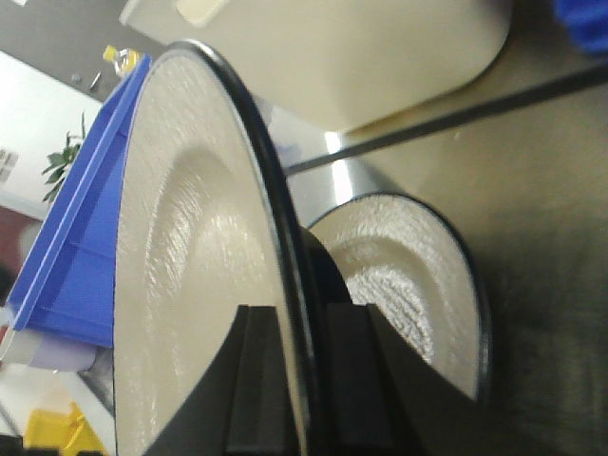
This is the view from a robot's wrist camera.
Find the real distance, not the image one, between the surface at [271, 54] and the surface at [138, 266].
about 10 inches
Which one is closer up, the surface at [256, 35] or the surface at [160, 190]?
the surface at [160, 190]
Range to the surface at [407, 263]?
about 10 inches
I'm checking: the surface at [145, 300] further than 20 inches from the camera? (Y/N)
N
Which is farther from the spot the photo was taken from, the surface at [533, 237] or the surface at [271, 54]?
the surface at [271, 54]
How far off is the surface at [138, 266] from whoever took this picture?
about 9 inches
